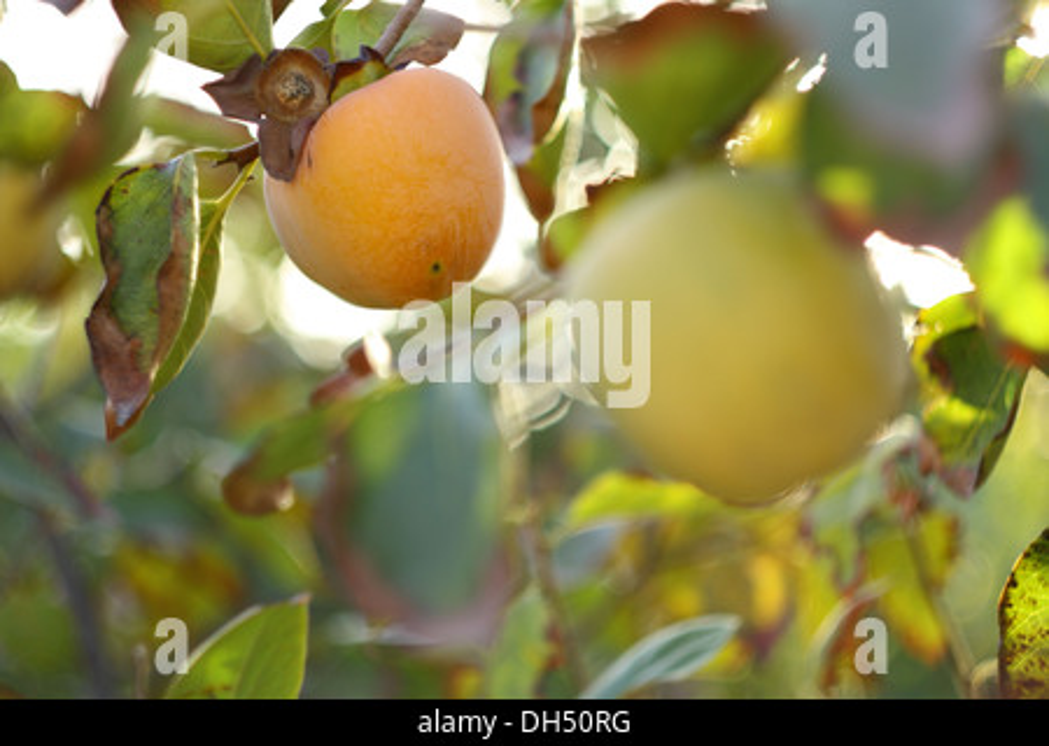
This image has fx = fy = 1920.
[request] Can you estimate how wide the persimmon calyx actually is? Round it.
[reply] around 4 centimetres
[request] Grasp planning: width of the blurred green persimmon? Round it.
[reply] around 7 centimetres
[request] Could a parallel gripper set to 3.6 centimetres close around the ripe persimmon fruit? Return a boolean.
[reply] false
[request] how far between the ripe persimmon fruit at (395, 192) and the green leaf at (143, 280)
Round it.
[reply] around 7 centimetres
